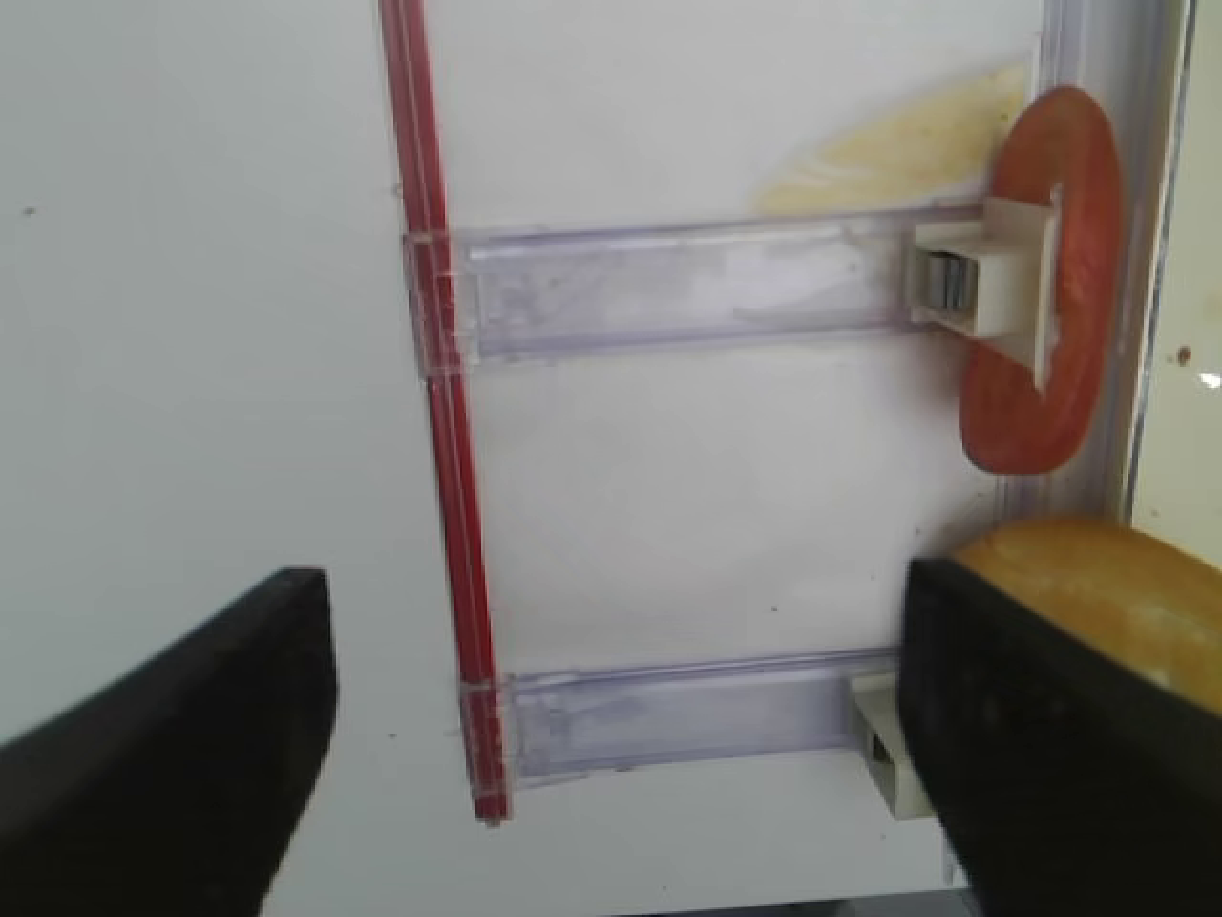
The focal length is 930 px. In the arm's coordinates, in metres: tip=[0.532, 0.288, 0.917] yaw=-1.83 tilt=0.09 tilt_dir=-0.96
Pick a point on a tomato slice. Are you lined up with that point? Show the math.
Tomato slice: pixel (1020, 430)
Where the gripper would land: (582, 356)
Error right in the picture ≈ 0.103 m
Error up in the picture ≈ -0.009 m
Picture right, in the arm's axes = (cos(yaw), sin(yaw)) = (cos(-1.83), sin(-1.83)) = (-0.256, -0.967)
Picture up, in the arm's axes = (-sin(yaw), cos(yaw)) = (0.967, -0.256)
Move = error right · picture right + error up · picture up = 0.103 · (-0.256, -0.967) + (-0.009) · (0.967, -0.256) = (-0.035, -0.097) m
Goal = tip + move = (0.532, 0.288) + (-0.035, -0.097) = (0.497, 0.191) m
Length of the move = √((-0.035)² + (-0.097)²) = 0.103 m
Lined up (within 0.02 m)? 0.103 ≥ 0.02, so no
